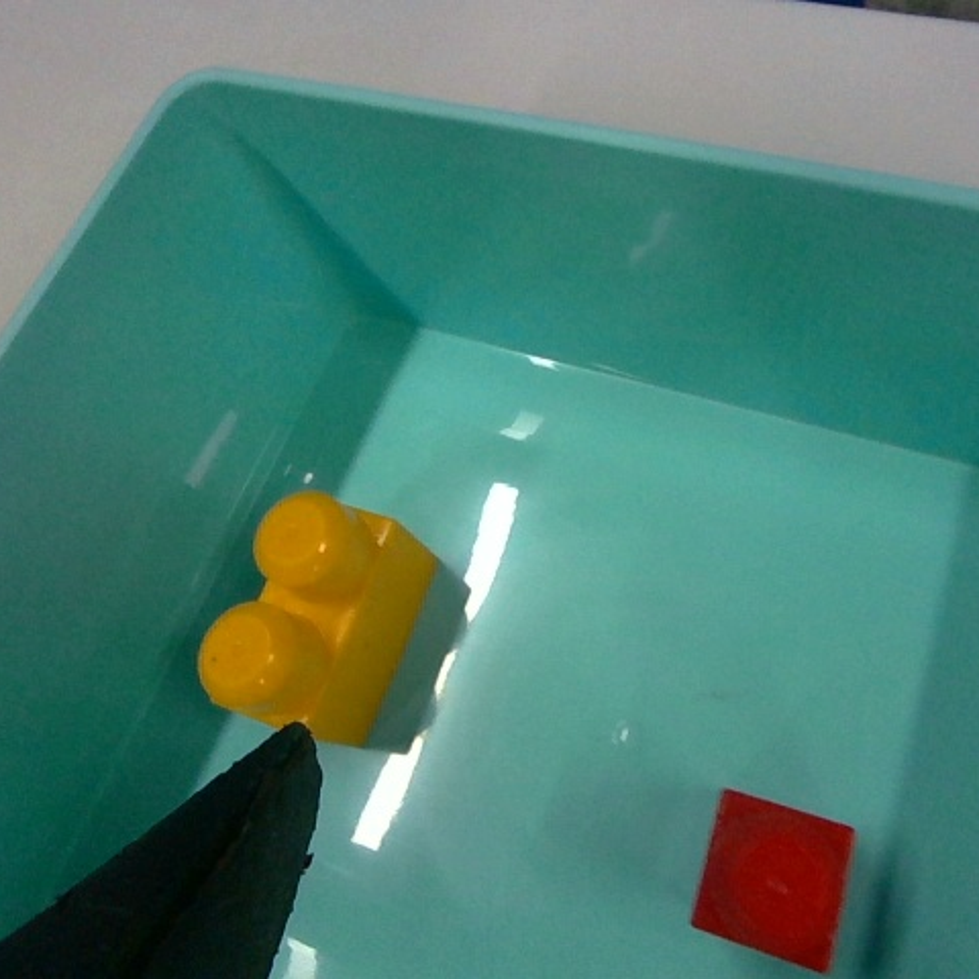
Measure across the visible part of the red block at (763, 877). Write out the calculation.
Actual size: about 2.9 cm
Edges: (706, 860), (843, 901)
Size in pixels = sqrt((843 - 706)^2 + (901 - 860)^2) = 143 px
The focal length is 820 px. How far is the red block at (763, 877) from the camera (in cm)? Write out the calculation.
Distance = focal length * actual size / size in pixels = 820 * 2.9 / 143 = 16.6 cm
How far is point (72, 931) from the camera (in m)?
0.06
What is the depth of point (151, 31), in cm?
34.5
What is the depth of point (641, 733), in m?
0.22
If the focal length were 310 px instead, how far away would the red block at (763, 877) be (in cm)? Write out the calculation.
Distance = focal length * actual size / size in pixels = 310 * 2.9 / 143 = 6.3 cm
